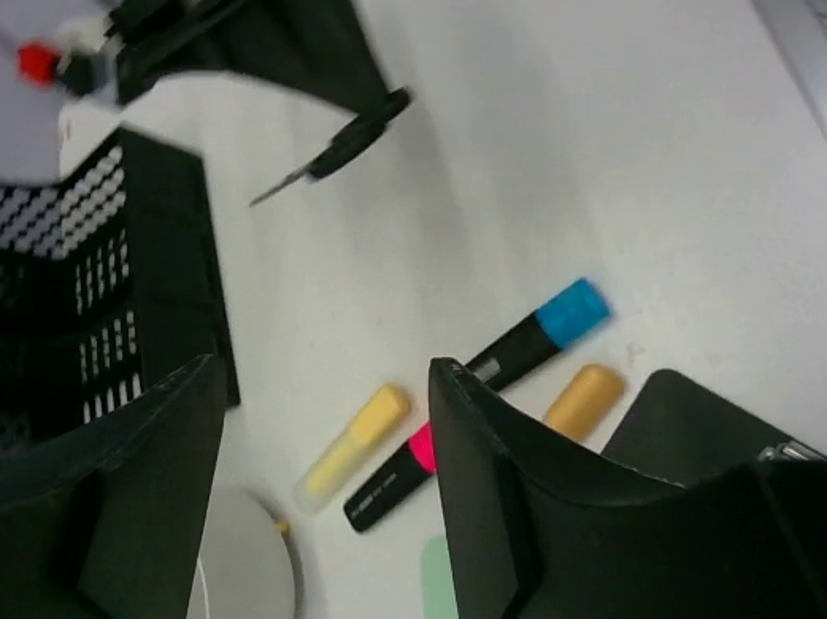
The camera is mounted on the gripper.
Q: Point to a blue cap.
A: column 573, row 313
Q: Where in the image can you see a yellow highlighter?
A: column 351, row 445
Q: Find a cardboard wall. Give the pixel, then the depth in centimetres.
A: I don't see the cardboard wall anywhere in the frame.
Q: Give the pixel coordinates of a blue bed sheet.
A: This photo doesn't show any blue bed sheet.
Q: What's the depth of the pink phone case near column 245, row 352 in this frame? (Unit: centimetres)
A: I don't see the pink phone case anywhere in the frame.
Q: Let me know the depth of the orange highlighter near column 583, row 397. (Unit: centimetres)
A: 32 cm
